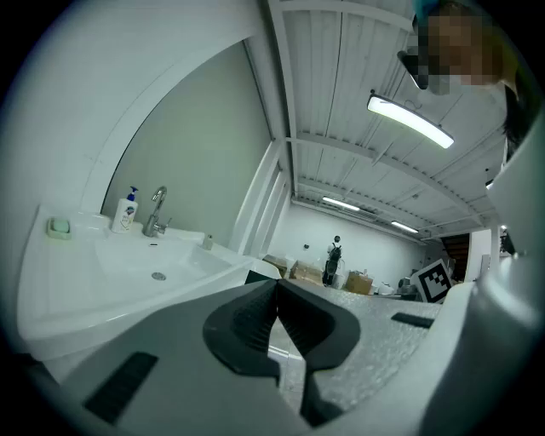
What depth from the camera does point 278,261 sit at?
2699mm

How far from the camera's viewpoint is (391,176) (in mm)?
2169

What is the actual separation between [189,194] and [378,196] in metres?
4.275

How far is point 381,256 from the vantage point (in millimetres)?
4105

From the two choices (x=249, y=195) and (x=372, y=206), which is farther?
(x=372, y=206)

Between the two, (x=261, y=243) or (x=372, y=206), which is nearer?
(x=261, y=243)

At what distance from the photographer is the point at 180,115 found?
0.605 metres

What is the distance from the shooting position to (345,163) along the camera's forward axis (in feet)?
8.339

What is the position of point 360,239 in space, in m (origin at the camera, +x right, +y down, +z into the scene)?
(3.355, 0.888, 4.376)

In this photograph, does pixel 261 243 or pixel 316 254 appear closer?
pixel 261 243

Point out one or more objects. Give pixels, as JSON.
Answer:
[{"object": "bottle", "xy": [126, 210]}]

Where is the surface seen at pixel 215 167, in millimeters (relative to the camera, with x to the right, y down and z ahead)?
(-553, -474, 1127)

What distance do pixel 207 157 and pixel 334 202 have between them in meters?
3.759

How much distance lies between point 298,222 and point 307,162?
8.031ft

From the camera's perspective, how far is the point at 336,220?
467.4cm

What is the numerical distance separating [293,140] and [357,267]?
4836 millimetres

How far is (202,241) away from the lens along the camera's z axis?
973mm

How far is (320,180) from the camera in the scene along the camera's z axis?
11.901ft
